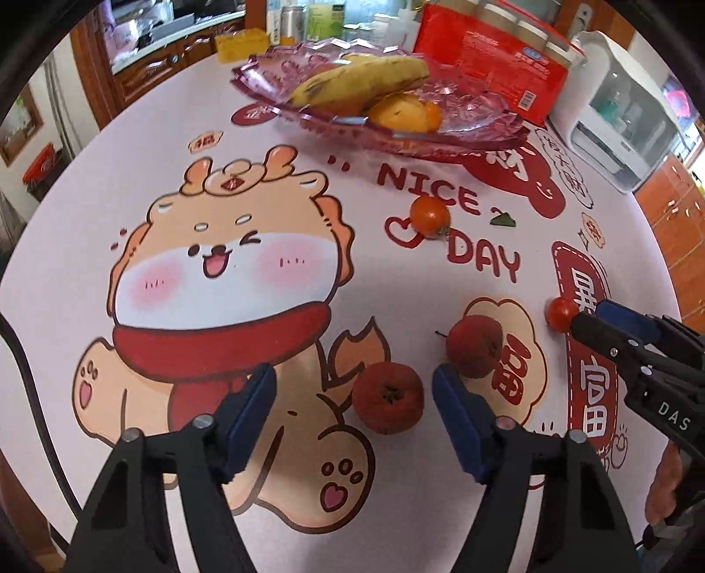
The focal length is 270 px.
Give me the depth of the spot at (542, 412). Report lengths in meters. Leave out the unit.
0.14
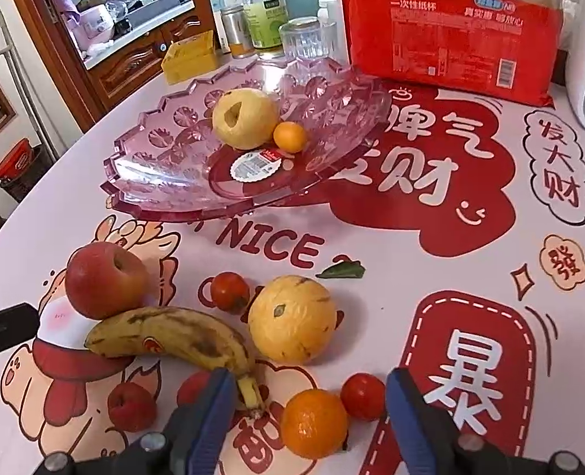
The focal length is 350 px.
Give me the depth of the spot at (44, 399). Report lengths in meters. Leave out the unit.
0.23
